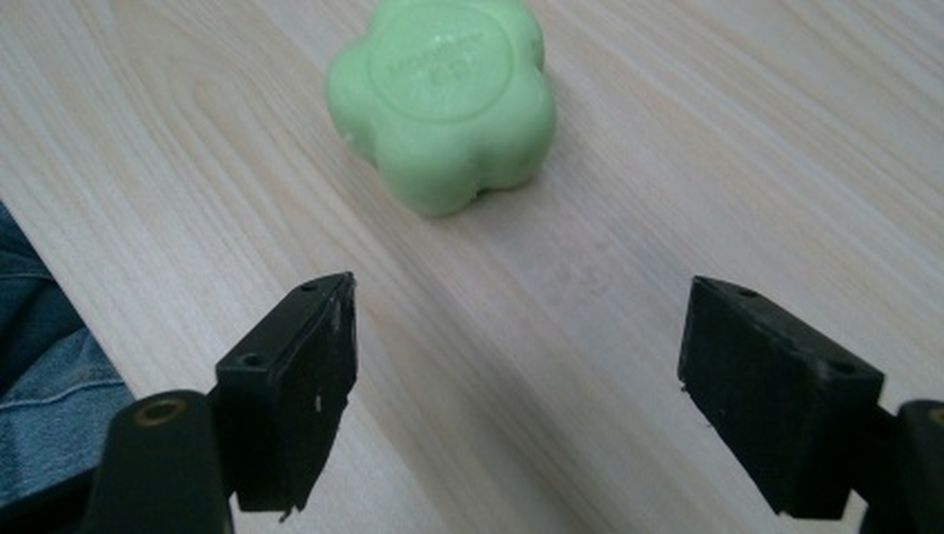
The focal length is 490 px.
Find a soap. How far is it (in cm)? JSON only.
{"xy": [444, 112], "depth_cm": 12.4}
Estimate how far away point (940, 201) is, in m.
0.157
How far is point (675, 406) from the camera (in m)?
0.140
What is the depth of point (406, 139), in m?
0.123
